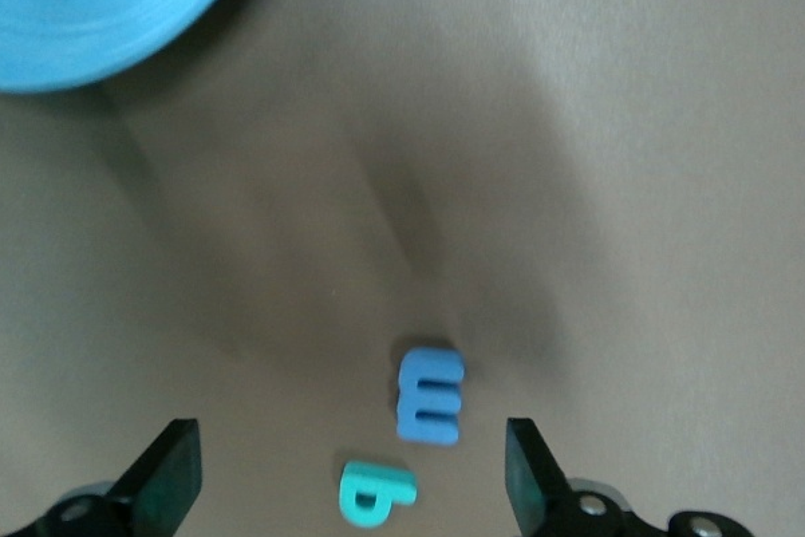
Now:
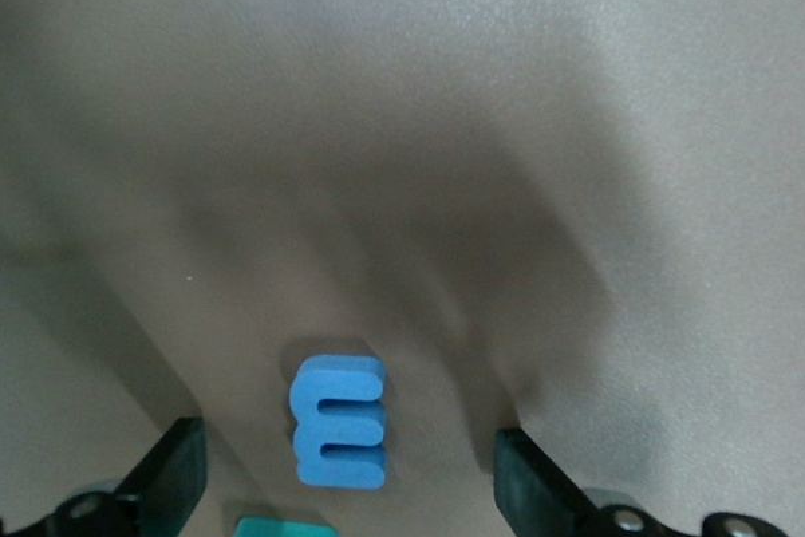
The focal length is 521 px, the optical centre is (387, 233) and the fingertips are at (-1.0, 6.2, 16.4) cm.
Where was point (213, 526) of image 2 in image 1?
[325, 467]
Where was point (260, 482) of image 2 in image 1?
[366, 436]
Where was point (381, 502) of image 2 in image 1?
[451, 456]
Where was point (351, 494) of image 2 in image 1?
[430, 448]
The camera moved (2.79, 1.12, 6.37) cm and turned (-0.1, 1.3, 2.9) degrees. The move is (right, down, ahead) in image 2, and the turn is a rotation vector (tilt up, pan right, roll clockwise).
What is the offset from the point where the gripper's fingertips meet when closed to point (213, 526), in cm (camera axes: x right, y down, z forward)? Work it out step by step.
In image 1: (325, 467)
Lens distortion: small
Without the rotation = (325, 467) rotated by (0.1, -1.3, -2.9) degrees = (325, 470)
Shift in x = 325 - 213 = 112 px
Pixels from centre = 325 - 387 = -62 px
Depth = (focal length × move right - pixels from centre × move ahead) / shift = (521 × 2.79 - (-62) × 6.37) / 112 = (1453.59 - (-394.94)) / 112 = 1848.53 / 112 = 16.5 cm
Right of the camera ≈ -5.5 cm
Down from the camera ≈ 9.5 cm
Offset = (right, down, depth) - fingertips = (-5.5, 9.5, 16.5) - (-1.0, 6.2, 16.4) = (-4.5, 3.3, 0.1) cm
If I closed now, would that point be between the fingertips? no
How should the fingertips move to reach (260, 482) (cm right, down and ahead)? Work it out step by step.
In image 1: (366, 436)
Lens distortion: small
Without the rotation = (366, 436) rotated by (0.1, -1.3, -2.9) degrees = (364, 436)
Shift in x = 364 - 260 = 104 px
Pixels from centre = 364 - 387 = -23 px
Depth = (focal length × move right - pixels from centre × move ahead) / shift = (521 × 2.79 - (-23) × 6.37) / 104 = (1453.59 - (-146.51)) / 104 = 1600.1 / 104 = 15.4 cm
Right of the camera = (x - centre x) × depth / focal length = (260 - 387) × 15.4 / 521 = -3.8 cm
Down from the camera = (y - centre y) × depth / focal length = (482 - 233) × 15.4 / 521 = 7.4 cm
Offset = (right, down, depth) - fingertips = (-3.8, 7.4, 15.4) - (-1.0, 6.2, 16.4) = (-2.8, 1.2, -1.0) cm
If I closed now, would that point be between the fingertips? maybe
